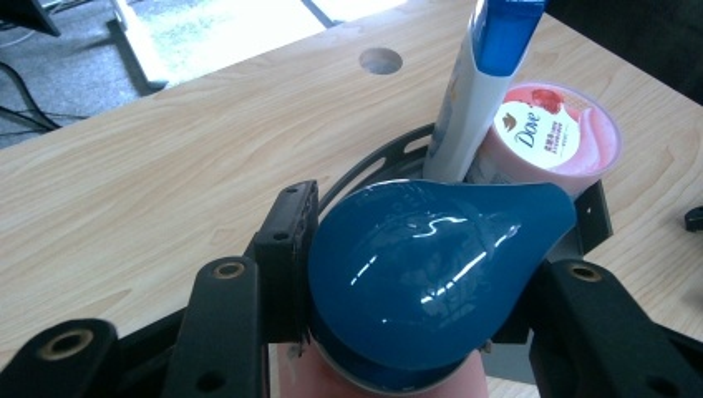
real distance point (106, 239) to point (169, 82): 115.3 centimetres
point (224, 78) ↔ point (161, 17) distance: 139.0 centimetres
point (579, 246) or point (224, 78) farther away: Point (224, 78)
